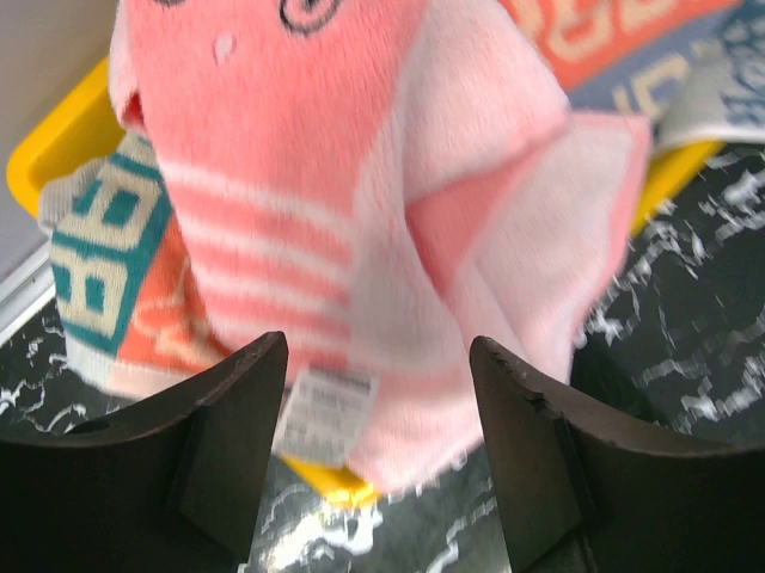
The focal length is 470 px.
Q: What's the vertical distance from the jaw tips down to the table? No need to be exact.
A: 140 millimeters
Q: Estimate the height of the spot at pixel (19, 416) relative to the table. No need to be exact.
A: 0 millimeters
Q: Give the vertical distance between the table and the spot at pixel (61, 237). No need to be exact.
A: 87 millimeters
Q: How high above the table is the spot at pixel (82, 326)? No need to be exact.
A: 81 millimeters
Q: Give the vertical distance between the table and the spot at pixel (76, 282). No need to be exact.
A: 83 millimeters
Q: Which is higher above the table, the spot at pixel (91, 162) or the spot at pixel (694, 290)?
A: the spot at pixel (91, 162)
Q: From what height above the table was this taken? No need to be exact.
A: 289 millimeters
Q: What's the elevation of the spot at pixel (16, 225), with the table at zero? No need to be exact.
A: 18 millimeters
